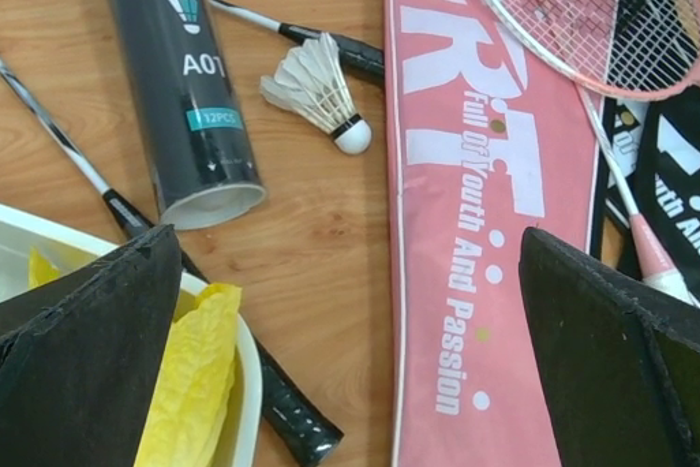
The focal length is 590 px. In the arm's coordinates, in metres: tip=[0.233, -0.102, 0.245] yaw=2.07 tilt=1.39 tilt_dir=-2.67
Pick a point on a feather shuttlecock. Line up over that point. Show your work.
Feather shuttlecock: pixel (306, 89)
Going straight down, the gripper lands at: (286, 380)
Gap right in the picture ≈ -0.001 m
Gap up in the picture ≈ 0.185 m
Picture right, in the arm's axes = (cos(yaw), sin(yaw)) = (cos(2.07), sin(2.07)) = (-0.479, 0.878)
Picture up, in the arm's axes = (-sin(yaw), cos(yaw)) = (-0.878, -0.479)
Move = gap right * picture right + gap up * picture up = -0.001 * (-0.479, 0.878) + 0.185 * (-0.878, -0.479) = (-0.162, -0.089) m
Goal = tip + move = (0.233, -0.102) + (-0.162, -0.089) = (0.071, -0.191) m
Length of the move = sqrt((-0.162)^2 + (-0.089)^2) = 0.185 m
Lined up to begin with (within 0.02 m)? 0.185 >= 0.02, so no
